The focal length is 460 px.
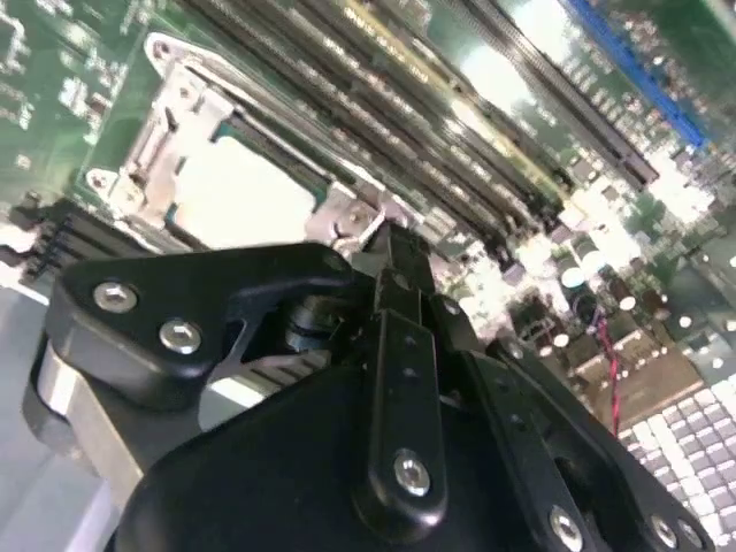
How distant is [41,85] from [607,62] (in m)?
0.18

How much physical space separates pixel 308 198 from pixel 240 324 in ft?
0.25

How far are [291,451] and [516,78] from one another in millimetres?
127

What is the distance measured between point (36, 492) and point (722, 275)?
249 mm

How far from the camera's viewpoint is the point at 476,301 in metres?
0.18

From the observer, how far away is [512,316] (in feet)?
0.65

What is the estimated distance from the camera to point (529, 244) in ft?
0.51

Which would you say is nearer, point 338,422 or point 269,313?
point 338,422

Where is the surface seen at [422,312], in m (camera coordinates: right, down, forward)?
(0.016, 0.011, 0.126)

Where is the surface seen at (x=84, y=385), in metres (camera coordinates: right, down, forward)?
(-0.043, 0.017, 0.070)

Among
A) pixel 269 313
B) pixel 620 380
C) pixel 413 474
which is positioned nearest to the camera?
pixel 413 474

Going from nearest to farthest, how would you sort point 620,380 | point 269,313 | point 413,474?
point 413,474 < point 269,313 < point 620,380

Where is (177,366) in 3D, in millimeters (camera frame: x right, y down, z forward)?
(-28, 14, 68)

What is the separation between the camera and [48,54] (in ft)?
0.47

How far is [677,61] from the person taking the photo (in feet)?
0.32

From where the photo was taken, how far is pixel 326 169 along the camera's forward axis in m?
0.16

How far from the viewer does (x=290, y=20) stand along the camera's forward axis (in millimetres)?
133

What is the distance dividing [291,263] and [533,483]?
0.07 m

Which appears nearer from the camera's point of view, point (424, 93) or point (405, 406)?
point (405, 406)

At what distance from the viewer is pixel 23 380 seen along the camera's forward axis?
169 millimetres

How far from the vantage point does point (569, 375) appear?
0.631 feet

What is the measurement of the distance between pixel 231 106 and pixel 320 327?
8.1cm

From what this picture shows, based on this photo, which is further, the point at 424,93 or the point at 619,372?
the point at 619,372
